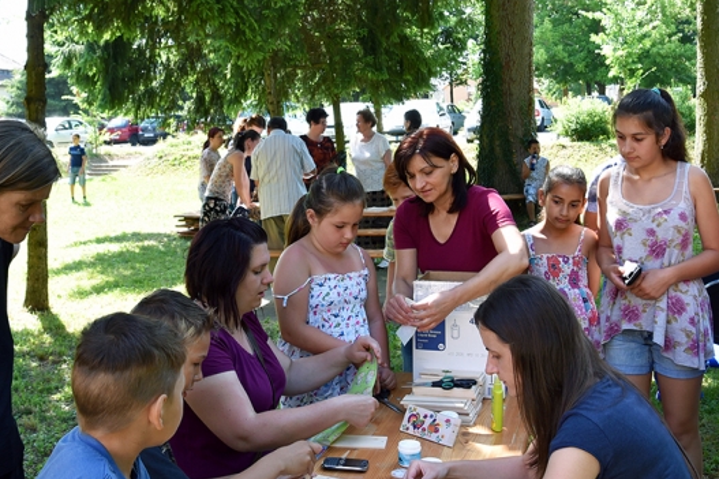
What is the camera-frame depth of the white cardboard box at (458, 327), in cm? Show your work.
Opposite edges: (455, 281), (455, 375)
Actual size across the line of sight: about 34.0 cm
Size in the image = 375 - 281 = 94 px
Focal length: about 870 px
Depth = focal length * actual size / size in the image = 870 * 34.0 / 94 = 314.7 cm
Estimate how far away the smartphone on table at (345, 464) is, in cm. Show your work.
Opposite edges: (321, 463), (369, 466)
Actual size across the line of sight: about 13.6 cm
Size in the image = sqrt((369 - 321)^2 + (466 - 463)^2) = 48 px
Depth = focal length * actual size / size in the image = 870 * 13.6 / 48 = 246.5 cm
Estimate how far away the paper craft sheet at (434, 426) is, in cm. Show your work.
Opposite edges: (404, 414), (458, 431)
Actual size across the line of sight: about 18.0 cm
Size in the image = sqrt((458 - 404)^2 + (431 - 414)^2) = 57 px
Depth = focal length * actual size / size in the image = 870 * 18.0 / 57 = 274.7 cm
